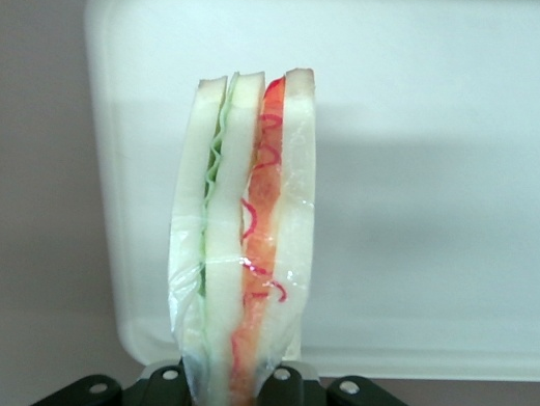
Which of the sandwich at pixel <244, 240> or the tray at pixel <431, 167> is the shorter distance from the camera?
Between the sandwich at pixel <244, 240> and the tray at pixel <431, 167>, the one more in the foreground is the sandwich.

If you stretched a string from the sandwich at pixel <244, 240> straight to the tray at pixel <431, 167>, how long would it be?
The segment joining the sandwich at pixel <244, 240> and the tray at pixel <431, 167> has a length of 18.6 centimeters.

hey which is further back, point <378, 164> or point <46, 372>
Between point <378, 164> and point <46, 372>, the more distant from the lens is point <46, 372>.

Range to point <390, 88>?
Point <390, 88> has a depth from the camera of 24.5 centimeters.

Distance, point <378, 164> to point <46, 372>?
The distance separating point <378, 164> and point <46, 372> is roughly 29.9 centimeters.

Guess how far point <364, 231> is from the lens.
Point <364, 231> lies at roughly 27.3 centimeters from the camera.

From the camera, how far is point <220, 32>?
Point <220, 32> lies at roughly 23.6 centimeters from the camera.

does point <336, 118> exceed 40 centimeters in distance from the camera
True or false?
False.

